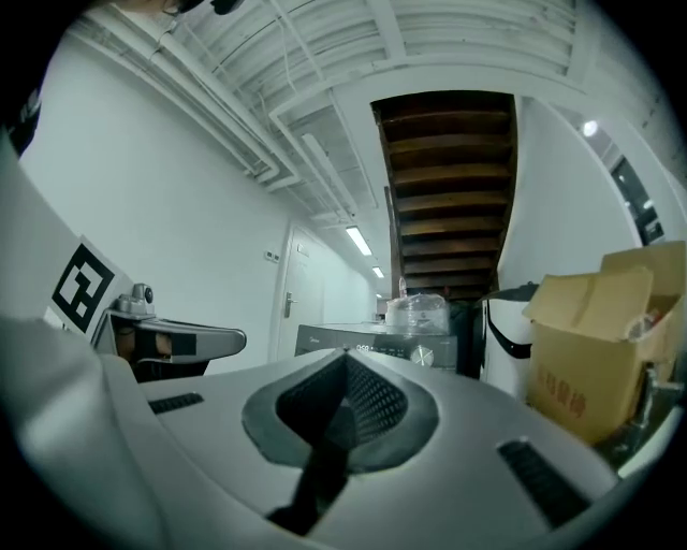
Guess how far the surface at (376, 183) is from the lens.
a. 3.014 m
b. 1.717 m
b

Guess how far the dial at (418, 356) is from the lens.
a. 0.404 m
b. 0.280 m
a

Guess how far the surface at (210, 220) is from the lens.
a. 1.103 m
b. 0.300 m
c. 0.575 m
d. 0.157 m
a

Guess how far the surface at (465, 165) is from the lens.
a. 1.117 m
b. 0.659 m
a

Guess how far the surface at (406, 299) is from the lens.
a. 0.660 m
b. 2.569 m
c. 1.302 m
c

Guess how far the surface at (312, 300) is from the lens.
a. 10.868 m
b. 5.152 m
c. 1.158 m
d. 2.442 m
d

